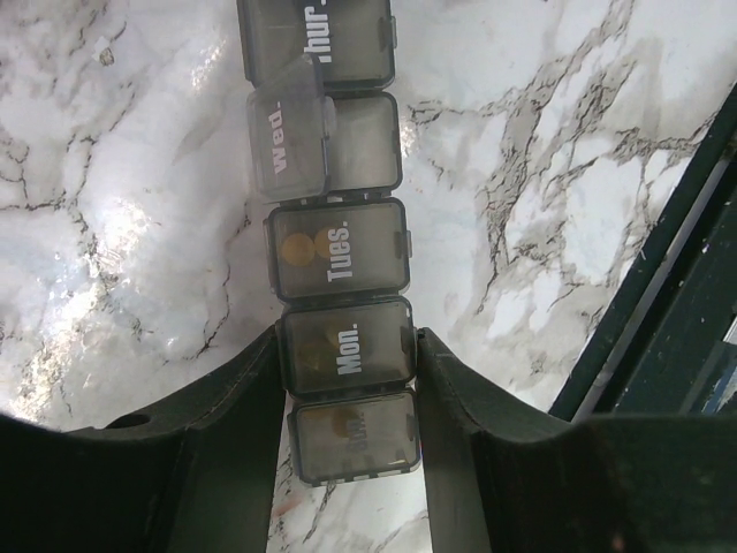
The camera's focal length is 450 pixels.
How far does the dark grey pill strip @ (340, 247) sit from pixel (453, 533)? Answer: 7.3cm or so.
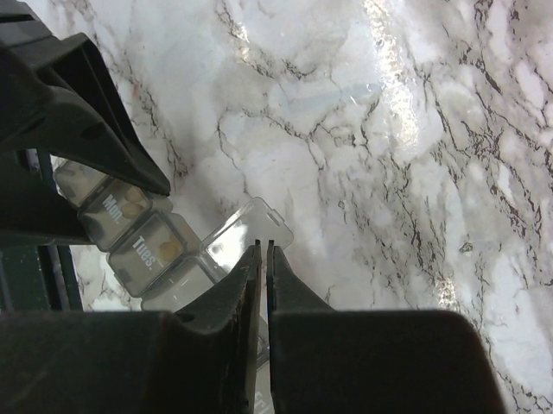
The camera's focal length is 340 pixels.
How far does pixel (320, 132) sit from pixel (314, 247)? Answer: 6.8cm or so.
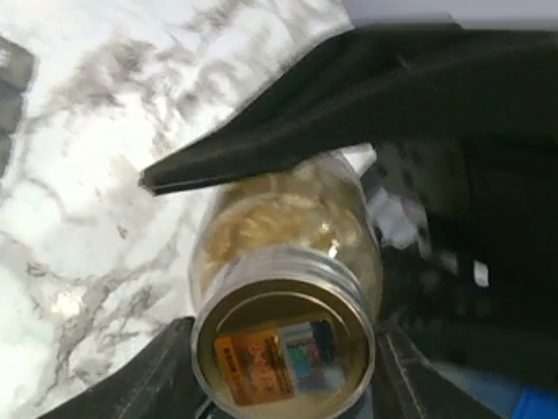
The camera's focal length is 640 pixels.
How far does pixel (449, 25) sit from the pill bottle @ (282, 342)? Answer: 9.2cm or so.
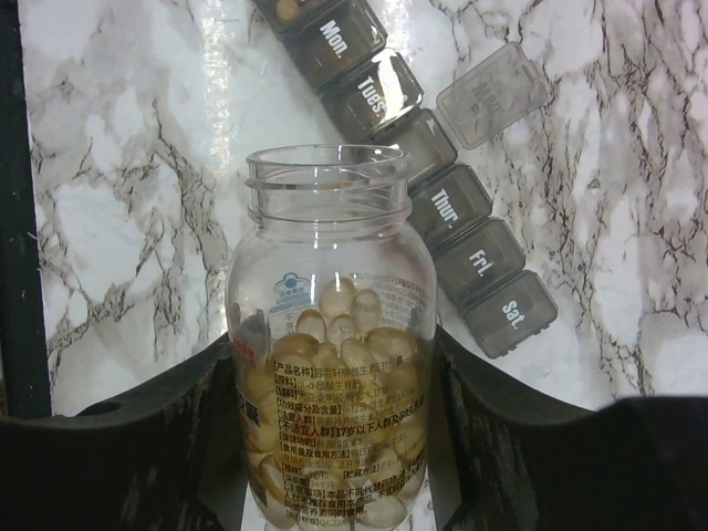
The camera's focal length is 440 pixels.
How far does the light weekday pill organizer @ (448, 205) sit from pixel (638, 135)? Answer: 10.8cm or so.
